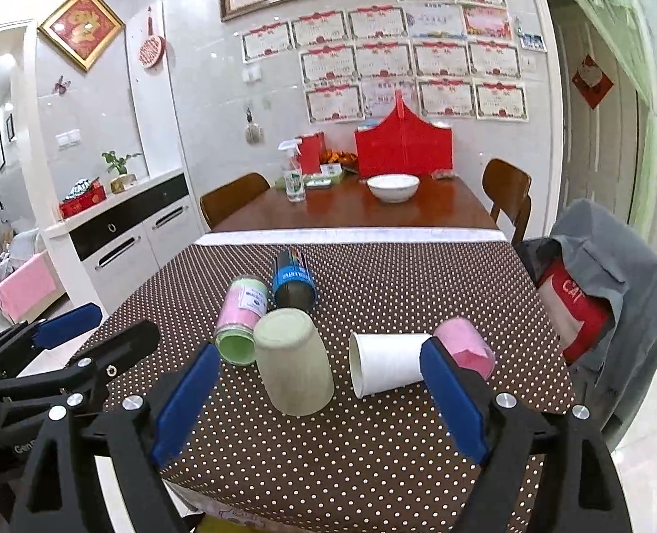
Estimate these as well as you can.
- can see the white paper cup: yes
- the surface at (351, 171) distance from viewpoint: 130 centimetres
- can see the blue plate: no
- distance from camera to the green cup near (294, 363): 26 centimetres
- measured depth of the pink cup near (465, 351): 27 centimetres
